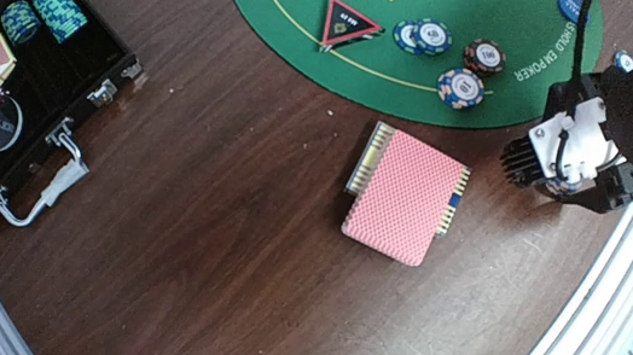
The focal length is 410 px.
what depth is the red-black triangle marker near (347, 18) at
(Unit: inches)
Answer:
14.6 inches
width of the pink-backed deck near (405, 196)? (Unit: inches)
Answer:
2.5 inches
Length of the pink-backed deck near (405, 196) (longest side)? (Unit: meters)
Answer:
0.093 meters
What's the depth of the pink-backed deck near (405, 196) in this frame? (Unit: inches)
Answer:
12.3 inches
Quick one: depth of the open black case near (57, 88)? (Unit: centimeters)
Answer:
33.9 centimeters
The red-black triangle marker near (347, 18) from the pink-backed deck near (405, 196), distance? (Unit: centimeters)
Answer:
18.7 centimeters
